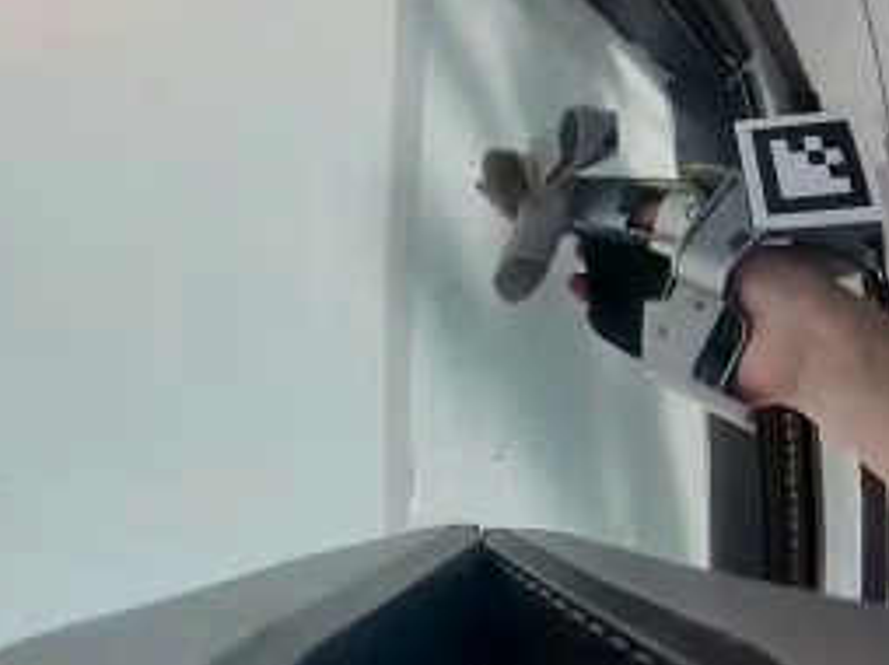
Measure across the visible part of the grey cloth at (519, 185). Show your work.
Actual span ≈ 5.6 cm
Endpoints: (483, 165), (568, 213)
Span in the image = √((568 − 483)² + (213 − 165)²) = 98 px
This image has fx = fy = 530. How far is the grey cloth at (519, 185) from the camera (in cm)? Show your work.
Depth = focal length × actual span / span in the image = 530 × 5.6 / 98 = 30.3 cm
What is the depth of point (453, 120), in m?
0.300
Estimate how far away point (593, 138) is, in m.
0.308
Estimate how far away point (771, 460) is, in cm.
43.3
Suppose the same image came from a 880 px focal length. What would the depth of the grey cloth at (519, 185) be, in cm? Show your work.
Depth = focal length × actual span / span in the image = 880 × 5.6 / 98 = 50.3 cm
